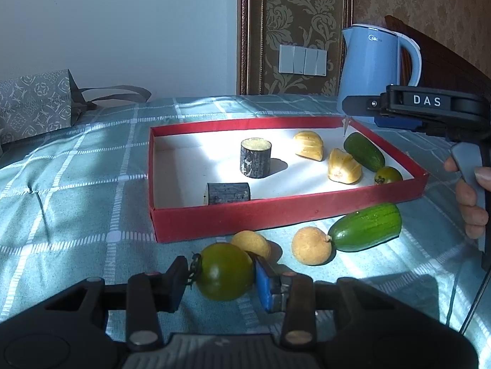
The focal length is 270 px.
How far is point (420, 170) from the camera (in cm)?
25.6
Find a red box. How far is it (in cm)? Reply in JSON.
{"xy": [189, 222], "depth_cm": 19.4}
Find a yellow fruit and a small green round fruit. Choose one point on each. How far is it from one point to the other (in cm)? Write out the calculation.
Yellow fruit: at (248, 240), depth ≈ 16.8 cm
Small green round fruit: at (225, 277), depth ≈ 13.2 cm
Gap in the image plane ≈ 2.0 cm
Depth gap = 16.8 - 13.2 = 3.6 cm
Distance = √(gap in the image plane² + depth gap²) = √(2.0² + 3.6²) = 4.1 cm
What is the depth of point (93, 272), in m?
0.17
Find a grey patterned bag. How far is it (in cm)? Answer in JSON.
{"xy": [30, 105], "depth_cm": 39.1}
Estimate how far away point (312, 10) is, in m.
0.62
